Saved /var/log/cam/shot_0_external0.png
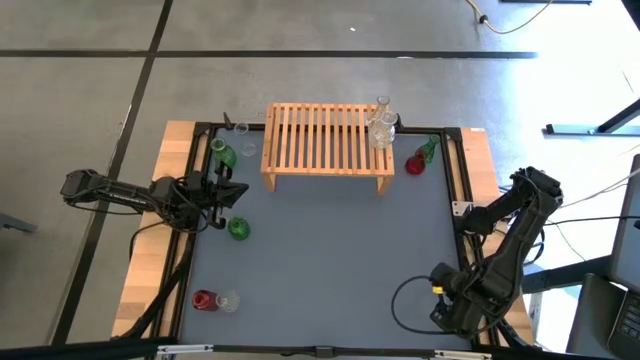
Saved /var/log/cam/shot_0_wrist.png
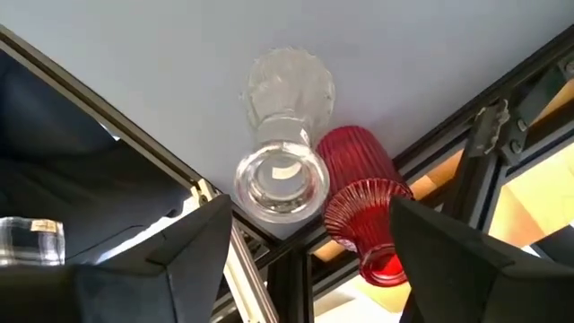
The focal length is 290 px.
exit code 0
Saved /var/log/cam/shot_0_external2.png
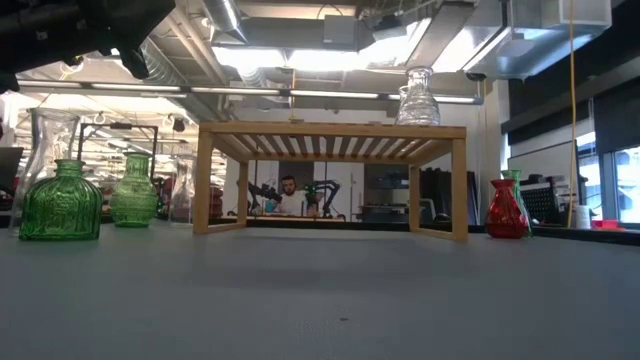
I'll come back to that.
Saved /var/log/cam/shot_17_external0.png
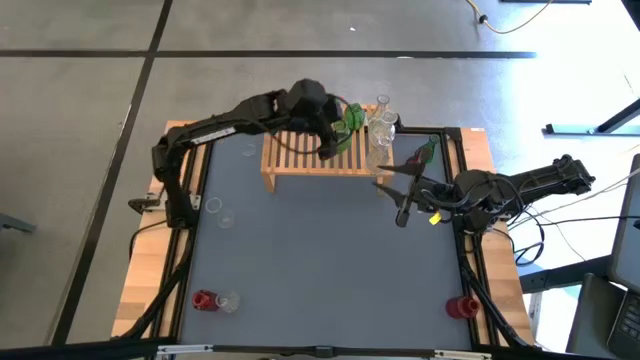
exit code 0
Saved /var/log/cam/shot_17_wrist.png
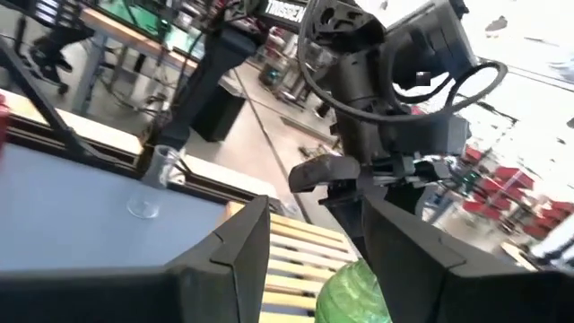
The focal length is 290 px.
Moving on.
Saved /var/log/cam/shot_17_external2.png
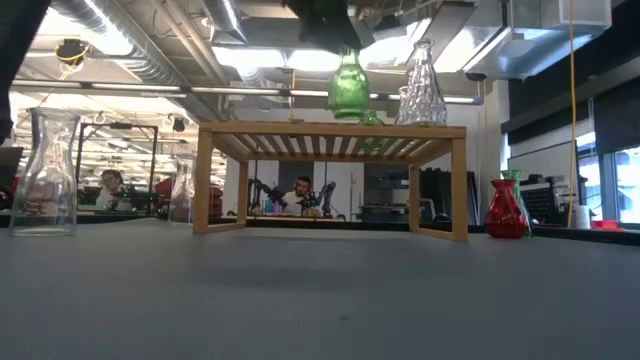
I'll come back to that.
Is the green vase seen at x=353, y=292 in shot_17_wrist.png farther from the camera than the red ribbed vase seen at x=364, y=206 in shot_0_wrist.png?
Yep.
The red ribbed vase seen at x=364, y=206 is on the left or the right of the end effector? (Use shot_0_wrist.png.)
Right.
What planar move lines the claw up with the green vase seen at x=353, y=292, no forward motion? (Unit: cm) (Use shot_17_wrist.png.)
Right 5.3 centimeters; down 15.7 centimeters.
